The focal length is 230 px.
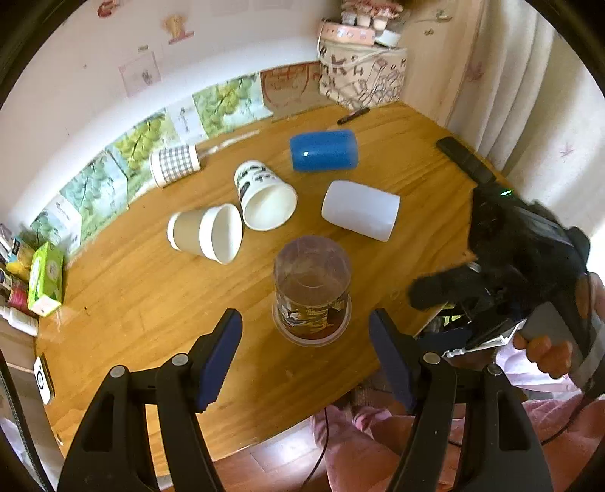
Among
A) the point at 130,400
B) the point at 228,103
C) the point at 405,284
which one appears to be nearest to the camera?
the point at 130,400

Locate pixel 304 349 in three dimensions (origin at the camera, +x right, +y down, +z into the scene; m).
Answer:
(0.001, 0.105, 0.241)

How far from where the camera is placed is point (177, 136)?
0.41 meters

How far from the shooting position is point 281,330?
249 mm

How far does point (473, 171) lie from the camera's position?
36.0 centimetres

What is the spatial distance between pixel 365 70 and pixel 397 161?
8.97 inches

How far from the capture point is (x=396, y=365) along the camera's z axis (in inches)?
3.04

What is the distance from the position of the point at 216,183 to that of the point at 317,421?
72.3 centimetres

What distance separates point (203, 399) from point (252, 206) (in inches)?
9.34

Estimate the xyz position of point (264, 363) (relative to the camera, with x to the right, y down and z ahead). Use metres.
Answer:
(-0.043, 0.121, 0.235)

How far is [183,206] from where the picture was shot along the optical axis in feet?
1.12

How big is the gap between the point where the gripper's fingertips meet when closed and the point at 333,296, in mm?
43

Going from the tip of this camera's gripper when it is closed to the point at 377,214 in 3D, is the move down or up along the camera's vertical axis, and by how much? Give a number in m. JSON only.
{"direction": "up", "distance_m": 0.081}

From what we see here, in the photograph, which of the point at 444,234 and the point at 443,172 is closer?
the point at 444,234

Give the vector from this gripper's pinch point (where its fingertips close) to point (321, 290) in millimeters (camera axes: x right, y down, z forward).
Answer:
(14, -8, 39)

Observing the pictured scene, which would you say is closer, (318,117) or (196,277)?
(196,277)

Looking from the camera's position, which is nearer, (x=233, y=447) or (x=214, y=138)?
(x=233, y=447)

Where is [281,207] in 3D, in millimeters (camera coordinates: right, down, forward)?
(-29, -60, 297)

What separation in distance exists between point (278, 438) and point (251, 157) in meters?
1.01

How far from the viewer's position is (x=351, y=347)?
24.1 centimetres

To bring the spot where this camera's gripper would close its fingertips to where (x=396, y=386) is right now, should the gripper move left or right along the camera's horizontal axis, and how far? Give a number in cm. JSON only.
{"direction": "right", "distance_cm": 3.6}

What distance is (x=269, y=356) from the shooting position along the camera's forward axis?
0.783ft

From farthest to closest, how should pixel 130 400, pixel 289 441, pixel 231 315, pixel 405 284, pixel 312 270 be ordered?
pixel 289 441 > pixel 405 284 > pixel 312 270 > pixel 231 315 > pixel 130 400

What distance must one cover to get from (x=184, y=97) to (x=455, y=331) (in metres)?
0.57

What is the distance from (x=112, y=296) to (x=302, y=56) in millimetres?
624

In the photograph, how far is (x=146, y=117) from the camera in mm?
324

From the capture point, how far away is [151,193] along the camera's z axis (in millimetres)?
363
